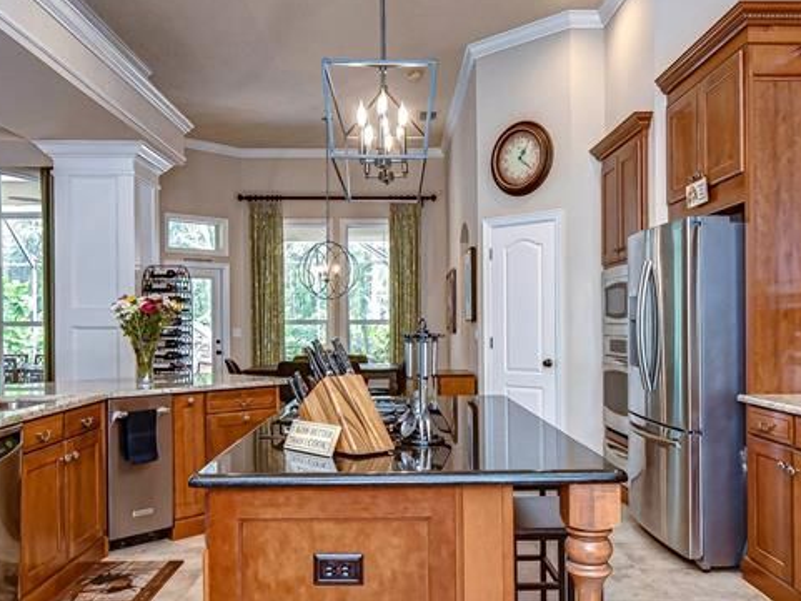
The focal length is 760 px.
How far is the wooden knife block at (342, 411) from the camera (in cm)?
202.5
